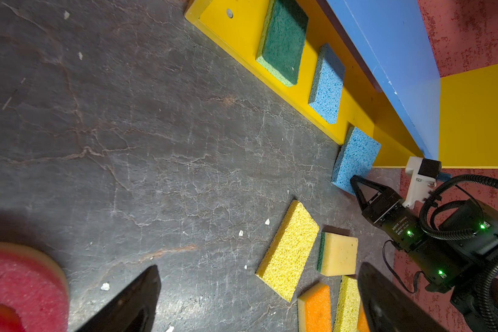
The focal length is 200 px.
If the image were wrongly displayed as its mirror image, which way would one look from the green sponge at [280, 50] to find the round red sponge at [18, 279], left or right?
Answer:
right
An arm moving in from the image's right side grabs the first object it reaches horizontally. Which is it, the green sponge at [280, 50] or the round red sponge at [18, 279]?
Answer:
the green sponge
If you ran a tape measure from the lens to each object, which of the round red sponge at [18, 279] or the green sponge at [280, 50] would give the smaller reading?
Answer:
the round red sponge
